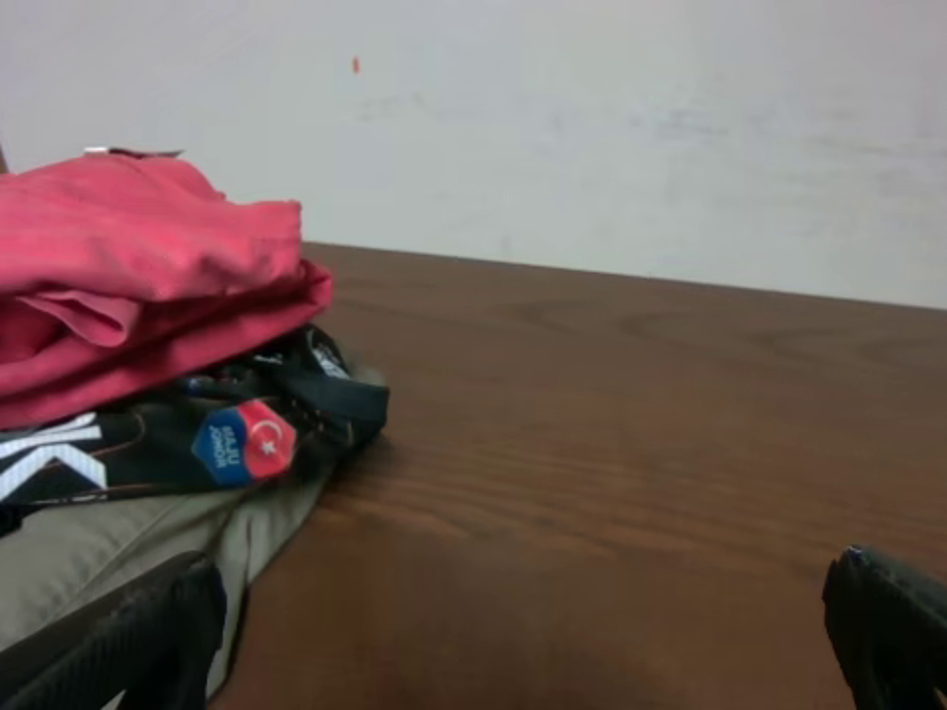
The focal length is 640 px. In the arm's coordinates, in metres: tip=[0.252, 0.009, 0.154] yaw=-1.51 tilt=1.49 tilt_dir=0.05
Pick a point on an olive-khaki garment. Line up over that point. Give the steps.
Olive-khaki garment: at (52, 574)
Spot straight below the gripper: below the picture
Offset right in the picture ≈ -0.149 m
Offset up in the picture ≈ 0.080 m
Picture right, in the arm's axes = (cos(yaw), sin(yaw)) = (cos(-1.51), sin(-1.51)) = (0.061, -0.998)
Picture up, in the arm's axes = (-sin(yaw), cos(yaw)) = (0.998, 0.061)
Move = offset right · picture right + offset up · picture up = -0.149 · (0.061, -0.998) + 0.080 · (0.998, 0.061) = (0.071, 0.154) m
Target = tip + move = (0.252, 0.009) + (0.071, 0.154) = (0.323, 0.163) m
Distance to move = √(0.071² + 0.154²) = 0.170 m
Already lined up (within 0.02 m)? 0.170 ≥ 0.02, so no
